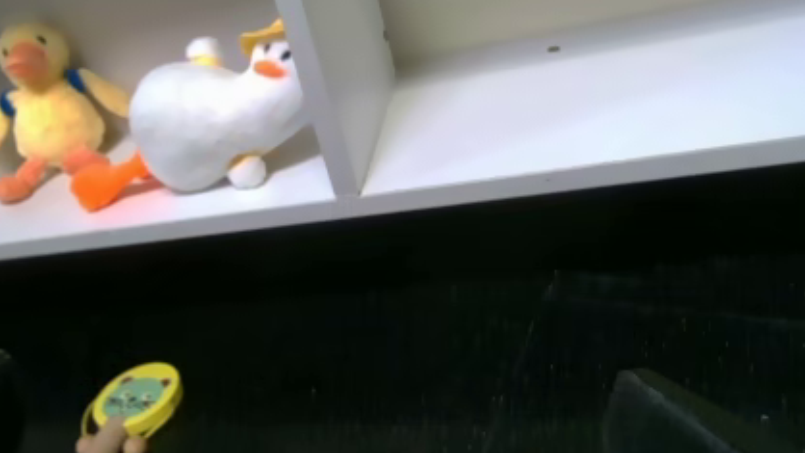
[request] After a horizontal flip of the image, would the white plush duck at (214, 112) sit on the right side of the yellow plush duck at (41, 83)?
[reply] no
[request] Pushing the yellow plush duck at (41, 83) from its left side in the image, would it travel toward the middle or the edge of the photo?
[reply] the middle
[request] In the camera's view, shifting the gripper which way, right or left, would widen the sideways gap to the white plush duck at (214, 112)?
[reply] right
